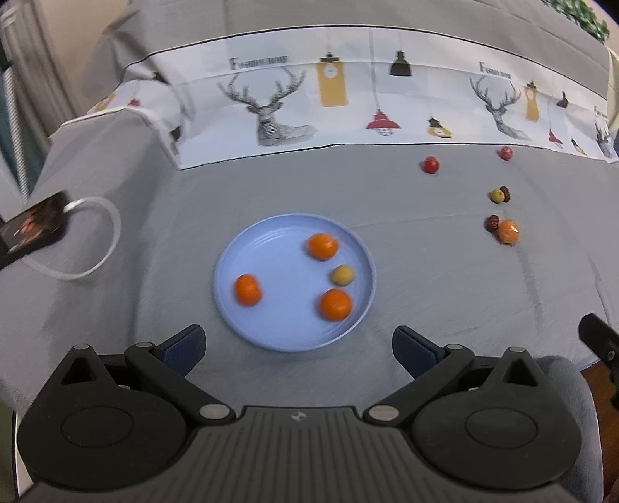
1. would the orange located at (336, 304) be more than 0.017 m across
Yes.
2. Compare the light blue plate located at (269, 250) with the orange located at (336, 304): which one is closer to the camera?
orange
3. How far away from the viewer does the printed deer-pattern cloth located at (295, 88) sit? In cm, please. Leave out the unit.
55
